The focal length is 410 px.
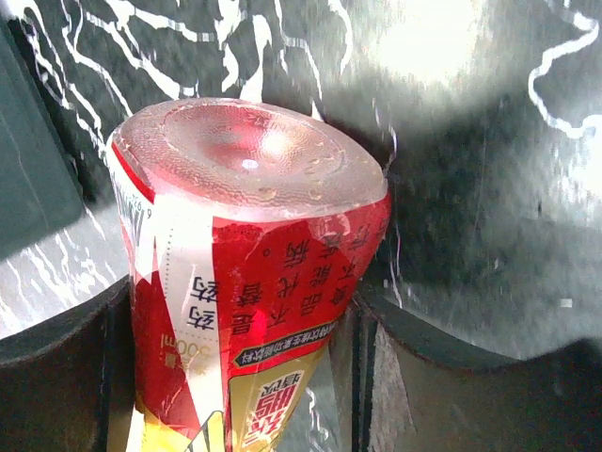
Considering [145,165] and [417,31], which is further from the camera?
[417,31]

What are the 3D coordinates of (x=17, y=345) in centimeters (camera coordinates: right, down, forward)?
(-5.5, 2.3, 7.3)

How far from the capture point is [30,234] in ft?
0.563

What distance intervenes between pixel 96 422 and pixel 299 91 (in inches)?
4.36

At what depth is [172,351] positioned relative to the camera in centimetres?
9.6

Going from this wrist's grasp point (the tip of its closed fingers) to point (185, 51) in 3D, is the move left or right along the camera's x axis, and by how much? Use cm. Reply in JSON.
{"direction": "left", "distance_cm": 2.1}

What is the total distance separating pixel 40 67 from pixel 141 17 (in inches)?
2.79

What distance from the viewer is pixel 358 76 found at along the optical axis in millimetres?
127

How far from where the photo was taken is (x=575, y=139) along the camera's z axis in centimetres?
11.2

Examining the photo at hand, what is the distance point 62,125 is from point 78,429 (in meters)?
0.164

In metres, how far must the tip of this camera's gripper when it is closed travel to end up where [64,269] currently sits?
0.160

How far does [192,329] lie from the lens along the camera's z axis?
0.091 m

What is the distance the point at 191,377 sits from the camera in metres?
0.099

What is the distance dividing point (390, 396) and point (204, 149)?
0.070 meters

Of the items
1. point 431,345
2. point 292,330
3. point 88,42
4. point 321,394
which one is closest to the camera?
point 431,345

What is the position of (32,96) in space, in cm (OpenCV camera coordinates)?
(-12.5, -6.0, 17.8)

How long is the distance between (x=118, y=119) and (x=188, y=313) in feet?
0.401

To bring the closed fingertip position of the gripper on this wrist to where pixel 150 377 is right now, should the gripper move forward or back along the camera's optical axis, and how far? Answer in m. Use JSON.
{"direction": "back", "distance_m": 0.043}

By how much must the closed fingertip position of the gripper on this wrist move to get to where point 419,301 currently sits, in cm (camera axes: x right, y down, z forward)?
(6.4, 0.8, 0.2)

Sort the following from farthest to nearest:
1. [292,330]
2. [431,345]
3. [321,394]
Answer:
[321,394] → [292,330] → [431,345]

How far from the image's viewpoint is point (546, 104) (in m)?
0.111

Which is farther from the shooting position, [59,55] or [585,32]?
[59,55]

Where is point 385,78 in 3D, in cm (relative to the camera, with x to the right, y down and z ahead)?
(2.5, -4.4, 12.4)

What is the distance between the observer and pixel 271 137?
11.7 cm

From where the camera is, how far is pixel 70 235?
0.226 metres

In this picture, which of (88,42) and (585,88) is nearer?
(585,88)

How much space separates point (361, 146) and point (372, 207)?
0.141 feet
